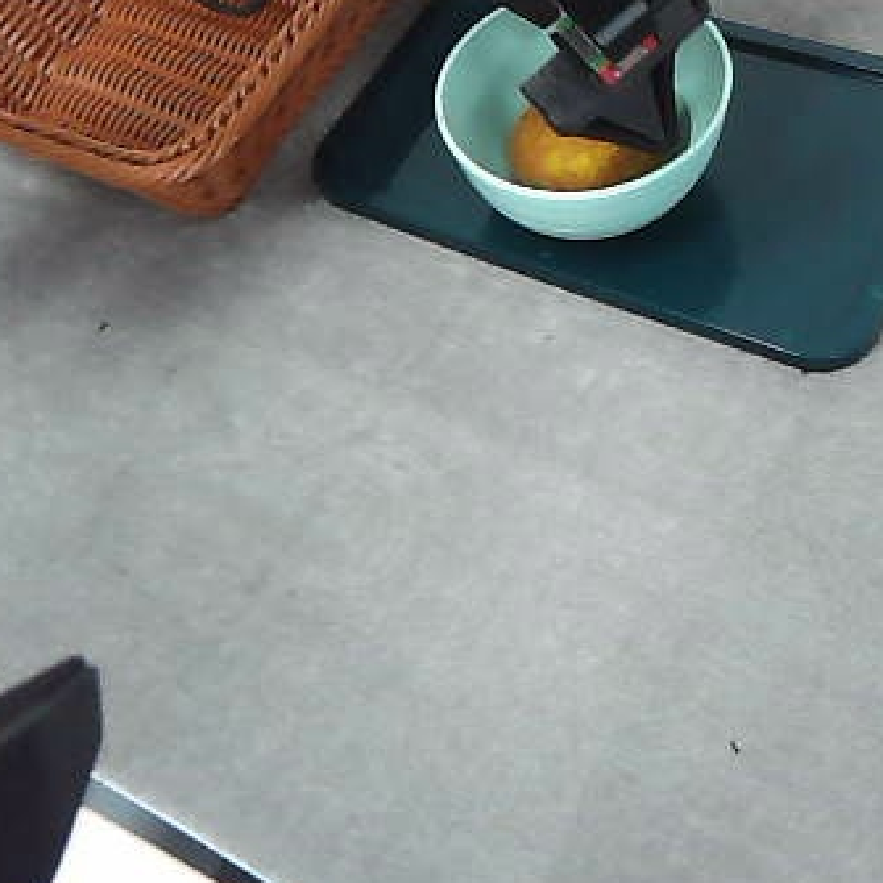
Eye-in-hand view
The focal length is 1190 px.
**Question:** What lateral offset do the fingertips have to make up to be aligned with the dark rectangular plate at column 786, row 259? Answer in mm. Number only. Use signs: + is right.
**Answer:** +103

**Question:** The teal bowl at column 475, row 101 — left of the gripper or not? Return a boolean.
**Answer:** true

**Question:** For the gripper to line up with the teal bowl, what vertical move in the tool frame is needed? Answer in mm. Number only. Use signs: + is up.
**Answer:** +12

**Question:** What's the approach distance from the fingertips to the teal bowl? Answer in mm. Number only.
**Answer:** 405

**Question:** How far must you still advance to be level with the dark rectangular plate? Answer in mm. Number only.
**Answer:** 370

